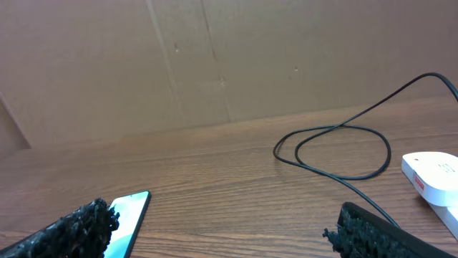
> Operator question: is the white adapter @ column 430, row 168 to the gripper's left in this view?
no
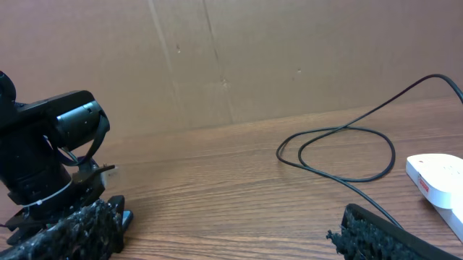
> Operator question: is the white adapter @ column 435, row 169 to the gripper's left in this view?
no
